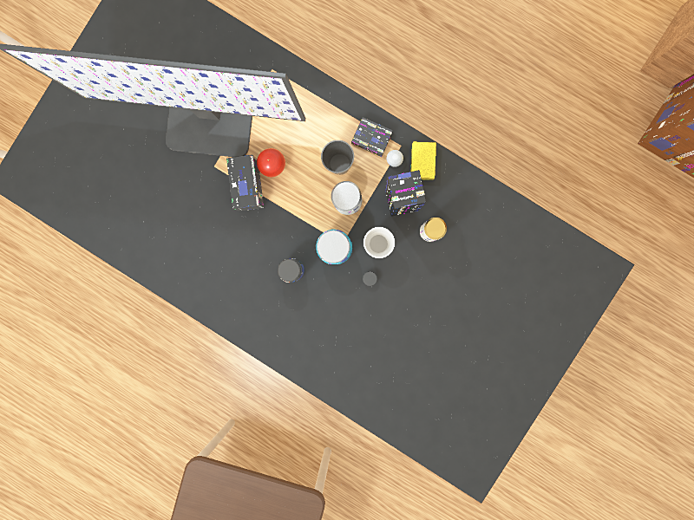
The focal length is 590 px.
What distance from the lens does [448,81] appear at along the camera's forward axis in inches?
87.22

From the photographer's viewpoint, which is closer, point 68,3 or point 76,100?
point 76,100

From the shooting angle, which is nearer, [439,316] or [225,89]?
[225,89]

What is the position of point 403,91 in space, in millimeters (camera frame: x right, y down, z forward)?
(214, -636, 2222)

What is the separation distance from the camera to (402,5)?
222.4 centimetres

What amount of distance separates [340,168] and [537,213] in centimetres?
52.0

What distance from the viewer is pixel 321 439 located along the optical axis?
2.227m

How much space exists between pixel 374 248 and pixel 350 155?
0.245 metres

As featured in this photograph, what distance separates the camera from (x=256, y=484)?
1774 millimetres

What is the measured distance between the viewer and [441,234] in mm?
1390

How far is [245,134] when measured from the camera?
5.031 ft

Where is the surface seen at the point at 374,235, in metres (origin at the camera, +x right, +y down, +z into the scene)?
(0.070, -0.064, 1.515)

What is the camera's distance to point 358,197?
55.95 inches

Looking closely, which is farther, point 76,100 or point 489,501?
point 489,501

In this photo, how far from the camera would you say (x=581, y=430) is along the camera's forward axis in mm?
2190

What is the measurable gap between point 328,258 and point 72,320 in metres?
1.338

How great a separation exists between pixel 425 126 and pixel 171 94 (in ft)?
3.812
